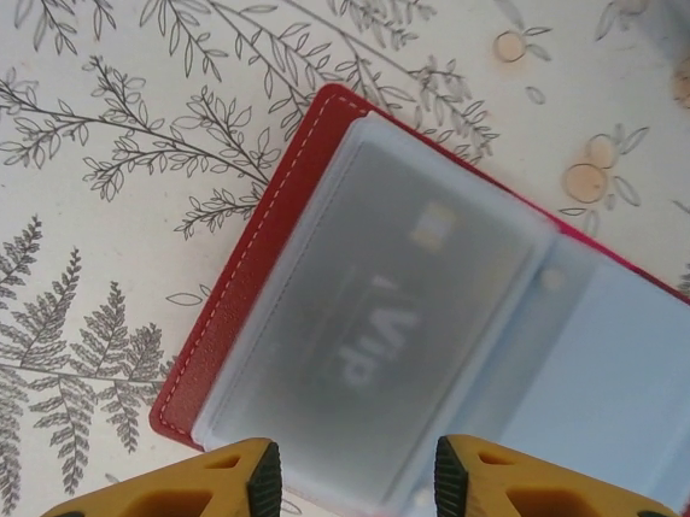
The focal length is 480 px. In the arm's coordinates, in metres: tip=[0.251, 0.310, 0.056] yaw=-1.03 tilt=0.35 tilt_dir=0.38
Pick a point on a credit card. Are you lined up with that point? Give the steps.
Credit card: pixel (355, 325)
Going straight down, the gripper lands at: (350, 396)
Gap right in the image ≈ 0.002 m
Gap up in the image ≈ 0.020 m
Image right, in the arm's axes = (cos(yaw), sin(yaw)) = (cos(-1.03), sin(-1.03)) = (0.515, -0.857)
Image up, in the arm's axes = (-sin(yaw), cos(yaw)) = (0.857, 0.515)
Move = gap right × image right + gap up × image up = 0.002 × (0.515, -0.857) + 0.020 × (0.857, 0.515) = (0.018, 0.009) m
Target = tip + move = (0.251, 0.310) + (0.018, 0.009) = (0.269, 0.319) m
Distance to move = √(0.018² + 0.009²) = 0.02012 m
Lined up (within 0.02 m)? 0.02012 ≥ 0.02, so no
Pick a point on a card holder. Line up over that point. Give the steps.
Card holder: pixel (597, 374)
Going straight down, the gripper lands at: (350, 396)
Gap right in the image ≈ 0.074 m
Gap up in the image ≈ 0.003 m
Image right, in the arm's axes = (cos(yaw), sin(yaw)) = (cos(-1.03), sin(-1.03)) = (0.515, -0.857)
Image up, in the arm's axes = (-sin(yaw), cos(yaw)) = (0.857, 0.515)
Move = gap right × image right + gap up × image up = 0.074 × (0.515, -0.857) + 0.003 × (0.857, 0.515) = (0.041, -0.062) m
Target = tip + move = (0.251, 0.310) + (0.041, -0.062) = (0.292, 0.248) m
Distance to move = √(0.041² + (-0.062)²) = 0.074 m
Lined up to begin with (within 0.02 m)? 0.074 ≥ 0.02, so no
